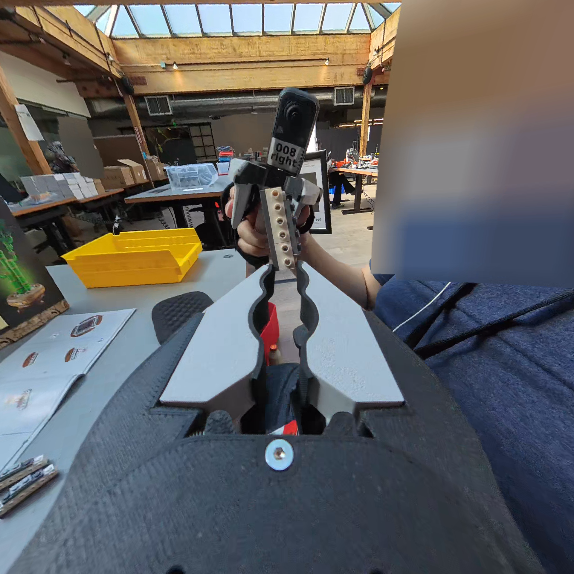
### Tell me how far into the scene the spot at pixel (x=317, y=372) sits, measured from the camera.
roughly 7.2 cm

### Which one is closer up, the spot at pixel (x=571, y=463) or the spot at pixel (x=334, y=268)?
the spot at pixel (x=571, y=463)

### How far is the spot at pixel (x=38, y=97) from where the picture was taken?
roughly 498.4 cm

